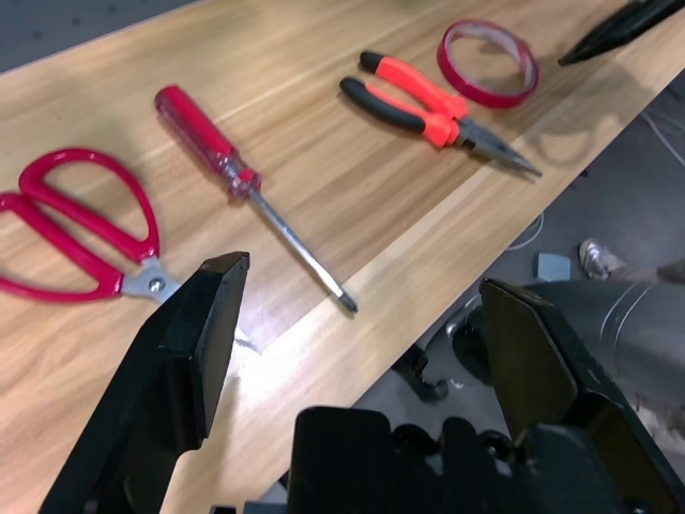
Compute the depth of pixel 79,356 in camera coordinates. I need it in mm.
206 millimeters
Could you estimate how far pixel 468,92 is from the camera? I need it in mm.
325 millimeters
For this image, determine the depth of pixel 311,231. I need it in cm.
25.4 centimeters
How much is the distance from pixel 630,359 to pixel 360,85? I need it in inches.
11.9 inches
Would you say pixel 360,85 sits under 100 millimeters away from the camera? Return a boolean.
False
